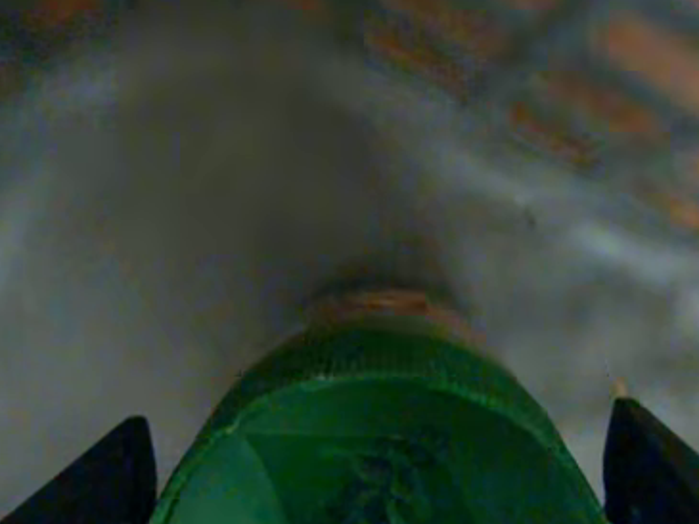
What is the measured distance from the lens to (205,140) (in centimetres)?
15.8

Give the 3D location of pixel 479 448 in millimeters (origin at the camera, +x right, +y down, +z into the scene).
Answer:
(16, 23, 79)

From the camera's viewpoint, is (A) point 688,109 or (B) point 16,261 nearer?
(A) point 688,109

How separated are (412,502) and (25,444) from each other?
0.406 feet

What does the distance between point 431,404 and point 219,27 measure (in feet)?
0.364

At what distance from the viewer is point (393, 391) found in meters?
0.079

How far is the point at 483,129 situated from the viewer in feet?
0.485

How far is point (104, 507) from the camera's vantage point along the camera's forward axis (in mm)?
77

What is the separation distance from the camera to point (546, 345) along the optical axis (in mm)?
169

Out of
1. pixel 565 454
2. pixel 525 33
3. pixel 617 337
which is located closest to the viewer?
pixel 565 454

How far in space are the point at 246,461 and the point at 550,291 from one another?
0.113 metres

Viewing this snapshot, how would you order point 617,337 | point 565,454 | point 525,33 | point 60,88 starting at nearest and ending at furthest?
1. point 565,454
2. point 525,33
3. point 60,88
4. point 617,337

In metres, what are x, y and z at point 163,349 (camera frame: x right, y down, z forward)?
(-0.048, 0.022, 0.162)

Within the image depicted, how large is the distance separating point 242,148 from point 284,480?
0.328 ft

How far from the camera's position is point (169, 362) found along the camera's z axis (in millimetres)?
163

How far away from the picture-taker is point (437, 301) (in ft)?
0.542

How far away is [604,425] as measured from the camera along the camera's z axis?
0.563ft

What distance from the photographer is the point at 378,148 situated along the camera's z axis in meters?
0.159

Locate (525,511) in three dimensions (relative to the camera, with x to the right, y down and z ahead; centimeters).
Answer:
(2.2, 3.1, 7.8)

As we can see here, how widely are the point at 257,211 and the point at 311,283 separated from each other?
0.077 ft

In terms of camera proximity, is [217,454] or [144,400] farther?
[144,400]

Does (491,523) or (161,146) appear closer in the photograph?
(491,523)

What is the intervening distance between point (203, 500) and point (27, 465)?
0.108 meters
